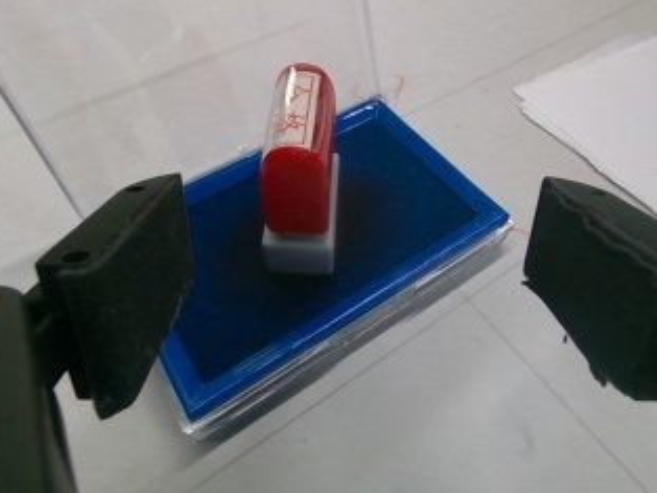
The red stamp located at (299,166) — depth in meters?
0.127m, roughly.

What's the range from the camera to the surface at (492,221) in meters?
I'd say 0.171m.

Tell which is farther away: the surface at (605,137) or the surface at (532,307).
The surface at (605,137) sits farther back.

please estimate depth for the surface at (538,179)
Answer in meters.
It's 0.206m away.

